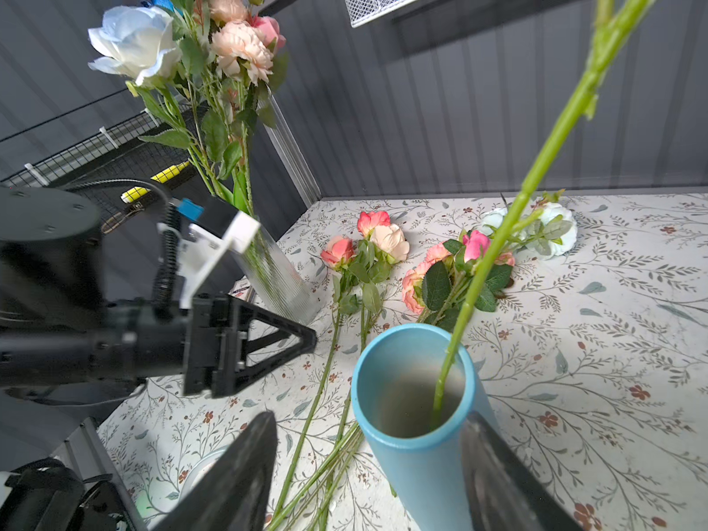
Q1. Specify the displacement of the fingertips to the flower stem located at (621, 25), resolved along the gripper's left-right, up-down and forward-back axes. (Unit: millimetres)
A1. Right by 49 millimeters, up by 99 millimeters, forward by 7 millimeters.

Q2. Ignoring left-right and up-down, how far ahead of the fingers along the approach axis is the blue vase? (Unit: millimetres)
A2. Roughly 84 millimeters.

Q3. Is the closest approach of the TCP's axis to the blue vase within 30 millimeters? Return a boolean.
A3. False

Q4. Tell me the sideways distance I'd have to cover to line up with the green leaf located at (436, 282). (Unit: millimetres)
A4. Right by 97 millimeters.

Q5. tcp to the green leaf located at (436, 282) along the approach axis, how far
(Unit: millimetres)
A5. Roughly 292 millimeters.

